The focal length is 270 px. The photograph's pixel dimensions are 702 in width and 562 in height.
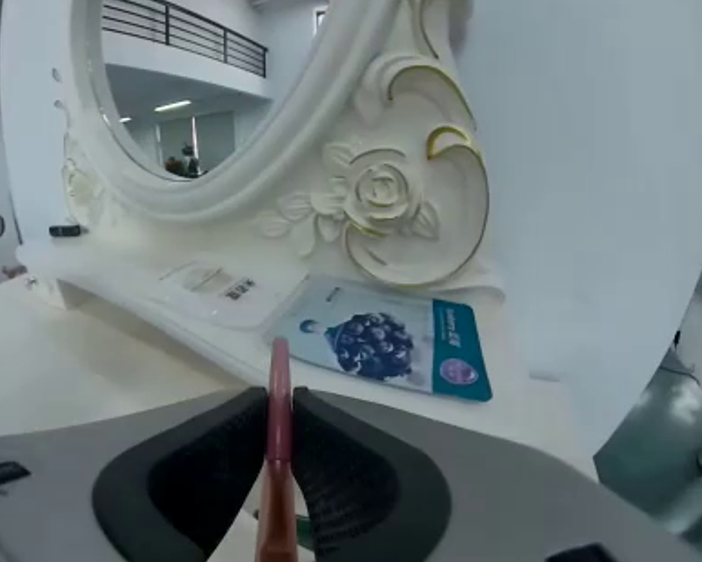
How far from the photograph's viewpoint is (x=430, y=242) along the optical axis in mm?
226

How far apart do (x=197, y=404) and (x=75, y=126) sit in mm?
493

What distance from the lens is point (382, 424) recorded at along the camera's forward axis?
0.084 metres

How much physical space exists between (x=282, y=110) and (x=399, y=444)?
9.05 inches

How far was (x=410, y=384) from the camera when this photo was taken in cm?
16.4

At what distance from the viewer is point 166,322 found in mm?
189

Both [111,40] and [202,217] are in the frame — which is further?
[111,40]

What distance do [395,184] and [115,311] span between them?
0.412 meters

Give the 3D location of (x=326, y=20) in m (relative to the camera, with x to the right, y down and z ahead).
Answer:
(-0.007, -0.195, 0.156)

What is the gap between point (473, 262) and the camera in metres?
0.223

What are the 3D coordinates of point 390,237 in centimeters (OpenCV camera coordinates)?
(3.3, -3.6, 23.0)

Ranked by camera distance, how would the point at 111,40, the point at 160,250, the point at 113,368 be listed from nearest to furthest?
the point at 113,368, the point at 160,250, the point at 111,40

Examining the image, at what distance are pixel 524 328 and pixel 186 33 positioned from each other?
211.43 inches

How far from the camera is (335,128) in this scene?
201 mm

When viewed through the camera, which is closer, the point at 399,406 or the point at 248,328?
the point at 399,406

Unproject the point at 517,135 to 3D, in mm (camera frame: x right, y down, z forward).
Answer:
(150, -119, 212)

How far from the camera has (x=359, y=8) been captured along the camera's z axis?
0.149 metres

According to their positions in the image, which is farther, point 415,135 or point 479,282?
point 479,282

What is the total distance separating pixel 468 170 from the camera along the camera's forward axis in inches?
7.63

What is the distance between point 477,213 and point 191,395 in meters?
0.296

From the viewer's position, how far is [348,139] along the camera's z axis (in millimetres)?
205

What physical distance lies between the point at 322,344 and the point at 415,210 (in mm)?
117

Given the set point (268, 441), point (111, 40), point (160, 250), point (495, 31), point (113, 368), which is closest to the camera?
point (268, 441)
